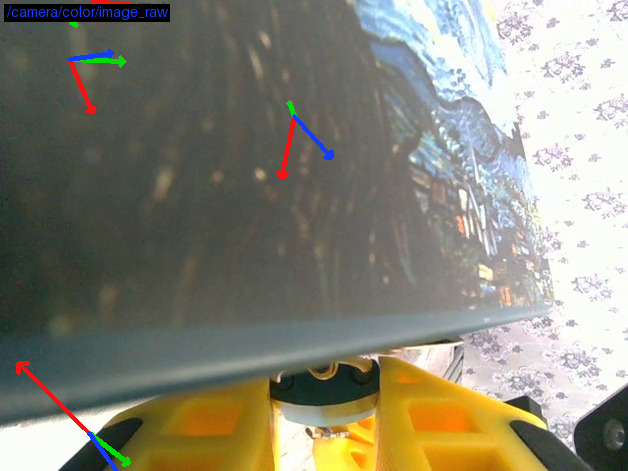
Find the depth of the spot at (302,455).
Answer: It's roughly 24.3cm from the lens.
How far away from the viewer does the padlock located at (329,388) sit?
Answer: I'd say 8.2cm.
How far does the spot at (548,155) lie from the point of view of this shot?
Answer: That's 52.8cm.
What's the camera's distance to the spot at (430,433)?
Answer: Somewhere near 6.0cm.
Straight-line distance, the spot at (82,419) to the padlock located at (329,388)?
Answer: Roughly 9.4cm in a straight line.
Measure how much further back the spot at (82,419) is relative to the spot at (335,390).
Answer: Close to 4.2cm.
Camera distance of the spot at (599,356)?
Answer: 53.5cm, roughly.
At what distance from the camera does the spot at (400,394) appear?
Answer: Maybe 7.1cm.
